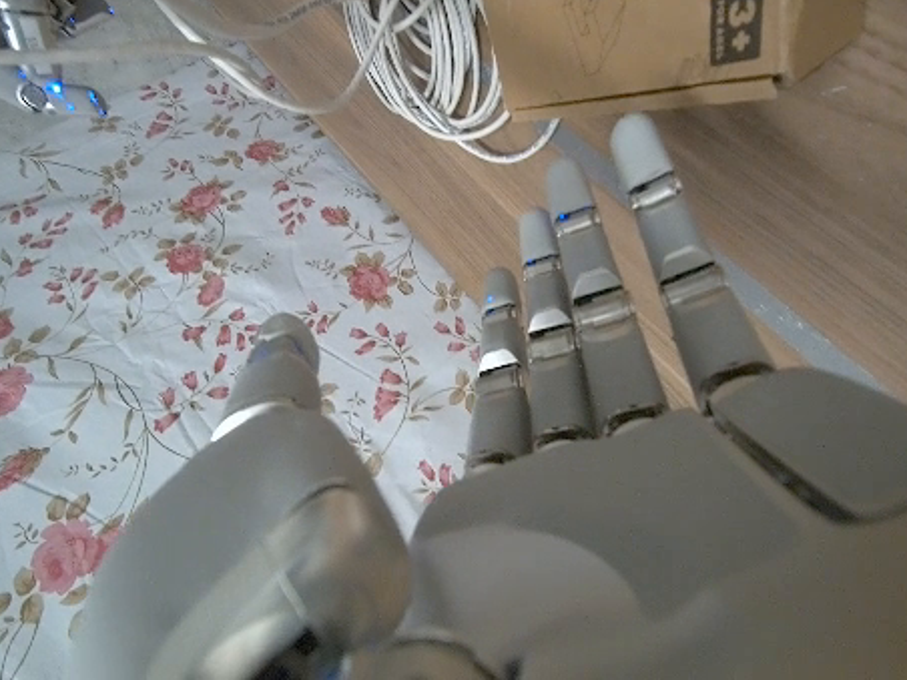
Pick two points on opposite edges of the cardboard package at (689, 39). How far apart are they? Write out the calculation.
Actual size ~ 15.4 cm
Opposite edges: (492, 39), (851, 39)
Apparent size = 851 - 492 = 359 px
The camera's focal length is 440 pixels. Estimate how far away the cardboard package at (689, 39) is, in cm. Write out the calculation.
Distance from the camera = focal length * actual size / apparent size = 440 * 15.4 / 359 = 18.9 cm
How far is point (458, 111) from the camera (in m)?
0.403
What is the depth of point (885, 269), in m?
0.213
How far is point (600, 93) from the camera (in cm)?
20.7
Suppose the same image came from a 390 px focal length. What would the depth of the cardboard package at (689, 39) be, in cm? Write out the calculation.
Distance from the camera = focal length * actual size / apparent size = 390 * 15.4 / 359 = 16.7 cm
